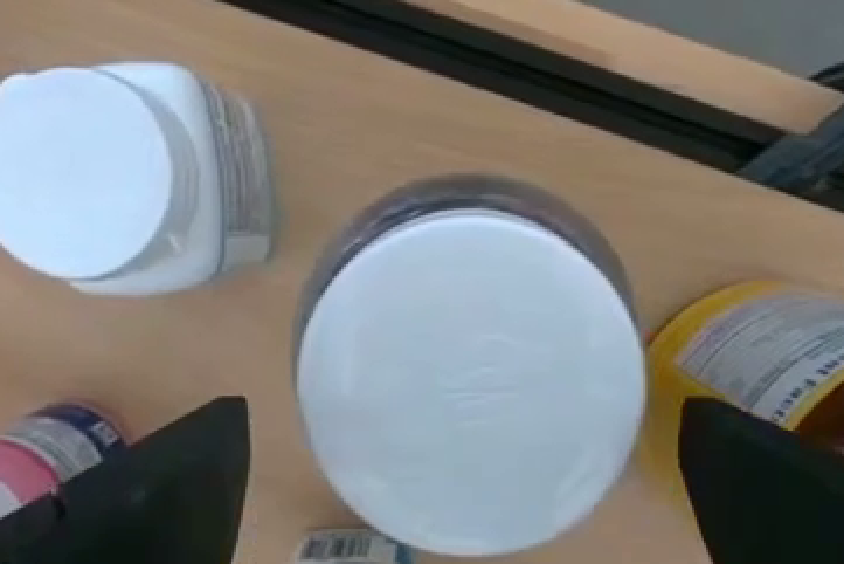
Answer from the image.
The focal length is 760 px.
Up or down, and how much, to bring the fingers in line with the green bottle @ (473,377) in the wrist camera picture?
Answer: 8 mm up
